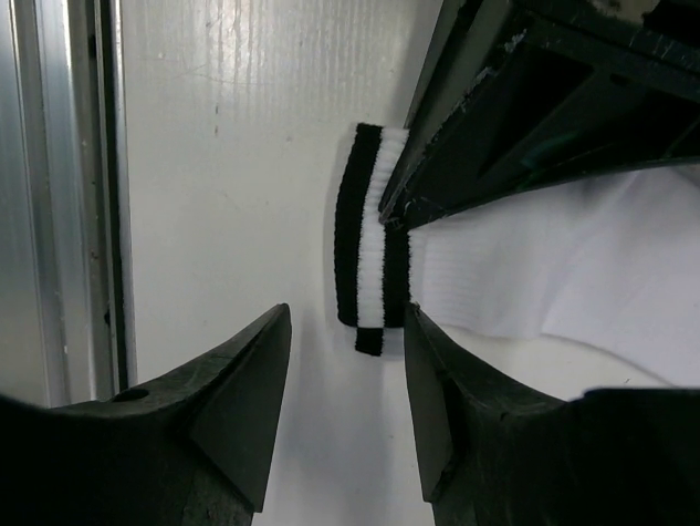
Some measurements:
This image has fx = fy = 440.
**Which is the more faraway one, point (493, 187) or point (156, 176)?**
Point (156, 176).

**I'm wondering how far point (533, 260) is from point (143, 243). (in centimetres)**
About 15.8 cm.

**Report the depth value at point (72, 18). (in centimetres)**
About 15.3 cm.

